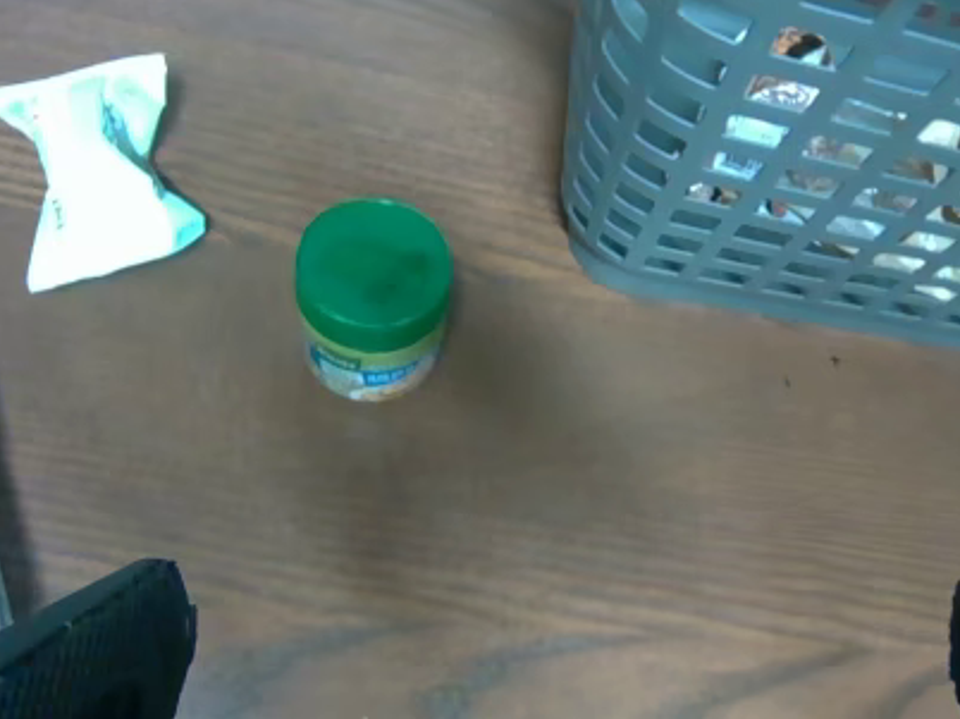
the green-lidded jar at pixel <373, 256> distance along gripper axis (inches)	9.5
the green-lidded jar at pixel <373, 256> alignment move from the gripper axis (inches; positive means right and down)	(-3.3, 1.7)
